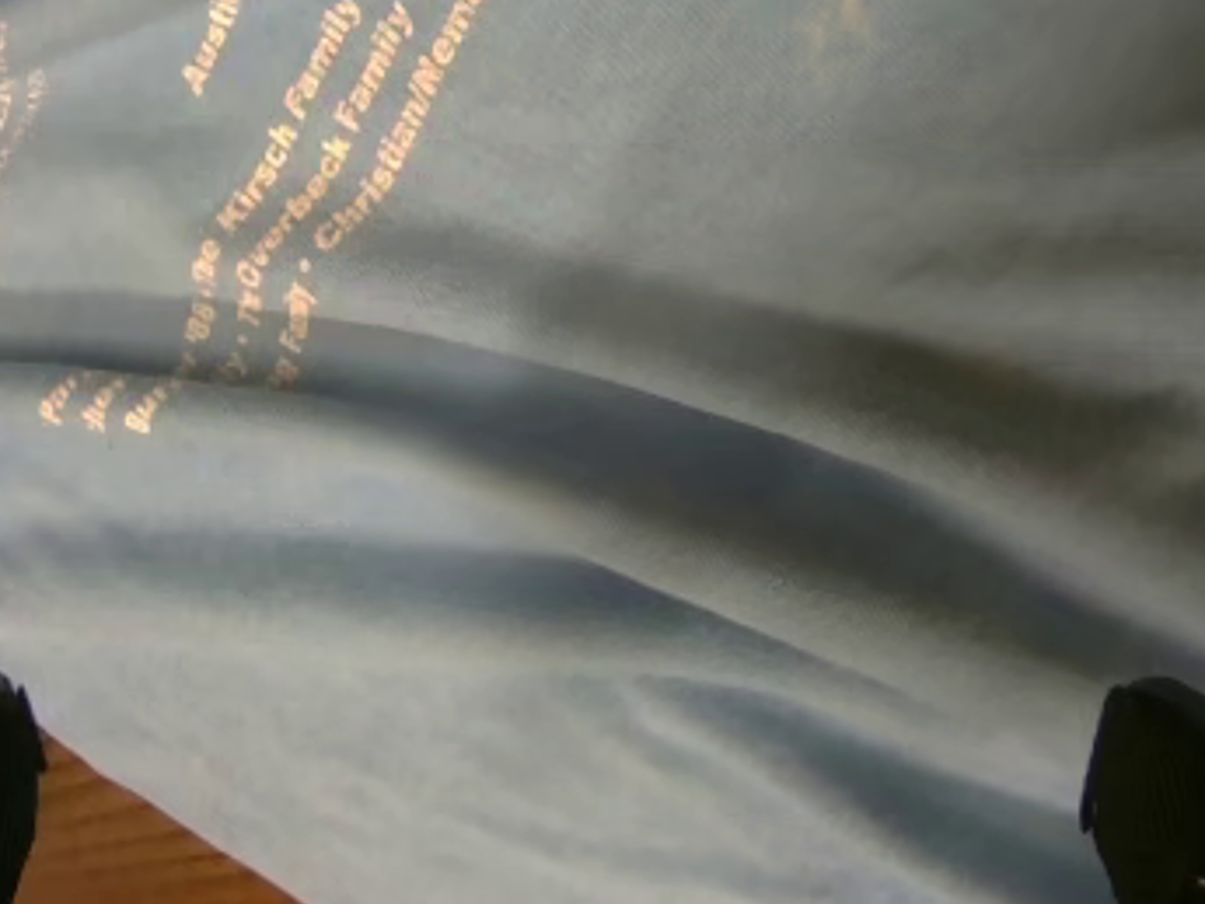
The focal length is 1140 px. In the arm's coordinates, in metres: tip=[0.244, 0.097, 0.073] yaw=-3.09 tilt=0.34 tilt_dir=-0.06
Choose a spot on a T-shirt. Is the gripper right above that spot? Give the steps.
T-shirt: at (592, 253)
Going straight down, the gripper lands at: (754, 354)
Error right in the image ≈ -0.025 m
Error up in the image ≈ 0.012 m
Image right, in the arm's axes = (cos(yaw), sin(yaw)) = (cos(-3.09), sin(-3.09)) = (-0.999, -0.052)
Image up, in the arm's axes = (-sin(yaw), cos(yaw)) = (0.052, -0.999)
Move = error right * image right + error up * image up = -0.025 * (-0.999, -0.052) + 0.012 * (0.052, -0.999) = (0.026, -0.011) m
New position = tip + move = (0.244, 0.097) + (0.026, -0.011) = (0.270, 0.086) m
Distance to move = sqrt(0.026^2 + (-0.011)^2) = 0.028 m
Lined up (within 0.02 m)? 0.028 >= 0.02, so no
